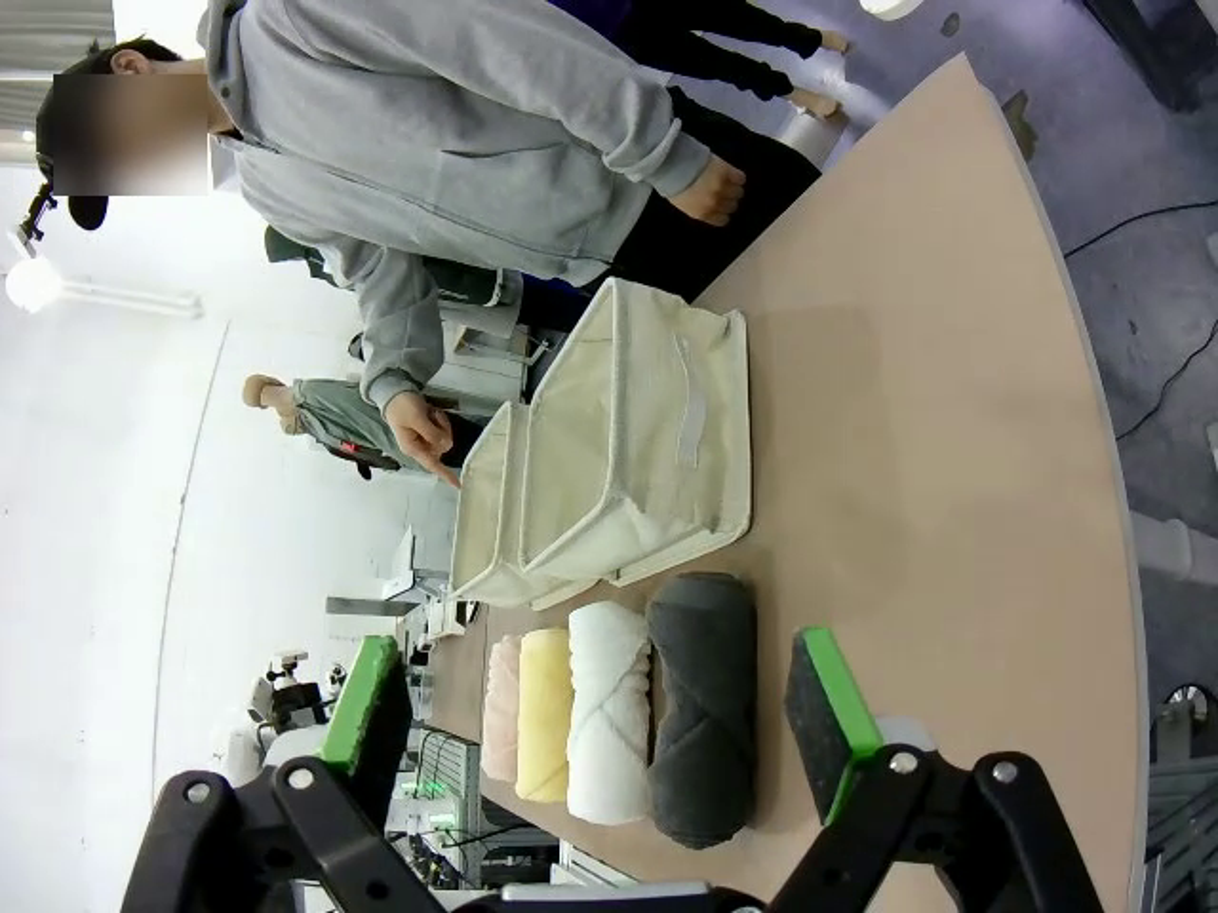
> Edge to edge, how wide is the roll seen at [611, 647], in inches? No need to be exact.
3
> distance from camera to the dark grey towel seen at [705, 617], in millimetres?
507
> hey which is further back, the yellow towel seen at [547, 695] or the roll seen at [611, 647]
yellow towel
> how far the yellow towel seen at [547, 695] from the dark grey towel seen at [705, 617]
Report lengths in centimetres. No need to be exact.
36
